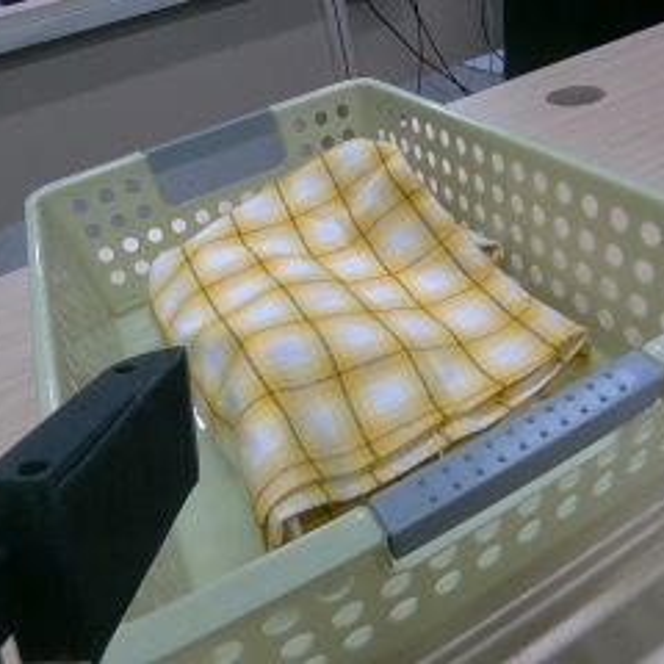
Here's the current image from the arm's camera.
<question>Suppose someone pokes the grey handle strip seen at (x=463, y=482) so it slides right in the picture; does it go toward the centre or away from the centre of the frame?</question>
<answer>away from the centre</answer>
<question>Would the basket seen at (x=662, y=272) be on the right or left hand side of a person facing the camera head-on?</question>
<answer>left</answer>
